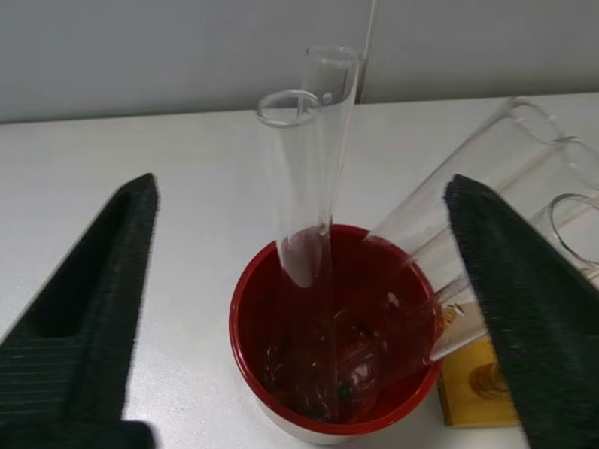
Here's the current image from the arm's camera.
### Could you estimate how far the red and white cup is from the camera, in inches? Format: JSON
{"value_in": 8.0}

